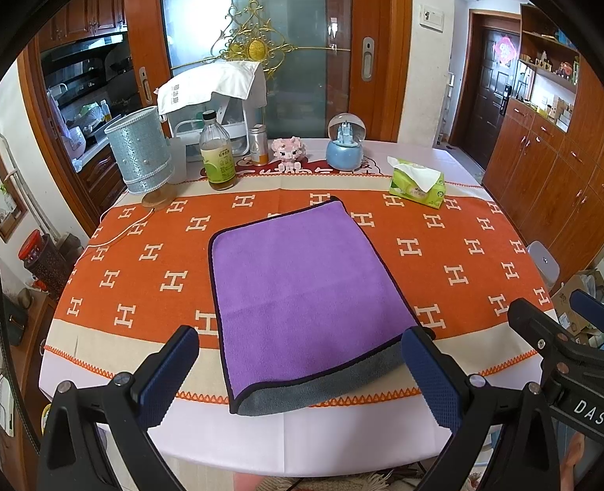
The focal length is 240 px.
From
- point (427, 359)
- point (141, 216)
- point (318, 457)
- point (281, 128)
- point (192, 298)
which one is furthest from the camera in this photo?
point (281, 128)

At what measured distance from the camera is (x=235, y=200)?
0.540 metres

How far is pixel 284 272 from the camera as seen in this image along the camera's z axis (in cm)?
39.5

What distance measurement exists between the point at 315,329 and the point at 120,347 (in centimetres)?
32.8

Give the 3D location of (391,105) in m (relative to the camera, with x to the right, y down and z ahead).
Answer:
(0.310, -0.491, 0.696)

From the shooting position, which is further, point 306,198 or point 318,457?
point 306,198

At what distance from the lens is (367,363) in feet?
0.905

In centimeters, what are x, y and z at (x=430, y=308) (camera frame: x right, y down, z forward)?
(21.2, 10.0, 34.8)

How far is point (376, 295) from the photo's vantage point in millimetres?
362

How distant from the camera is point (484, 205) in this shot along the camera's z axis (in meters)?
0.545

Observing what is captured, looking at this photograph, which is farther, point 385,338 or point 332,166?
point 332,166

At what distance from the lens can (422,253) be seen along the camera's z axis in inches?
16.80

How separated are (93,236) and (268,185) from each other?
0.511 m

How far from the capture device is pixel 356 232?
0.454m

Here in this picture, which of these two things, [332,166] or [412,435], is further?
[332,166]

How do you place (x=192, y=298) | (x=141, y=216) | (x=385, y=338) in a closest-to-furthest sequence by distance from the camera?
(x=385, y=338) → (x=192, y=298) → (x=141, y=216)

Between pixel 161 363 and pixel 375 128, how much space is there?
2.959ft

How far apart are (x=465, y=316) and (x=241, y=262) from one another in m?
0.401

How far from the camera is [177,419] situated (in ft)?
0.756

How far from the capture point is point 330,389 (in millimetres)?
260

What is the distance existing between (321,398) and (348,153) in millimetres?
549

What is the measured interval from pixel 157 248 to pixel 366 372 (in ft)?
1.477

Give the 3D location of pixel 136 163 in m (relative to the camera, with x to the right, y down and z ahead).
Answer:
(-0.360, -0.186, 0.415)
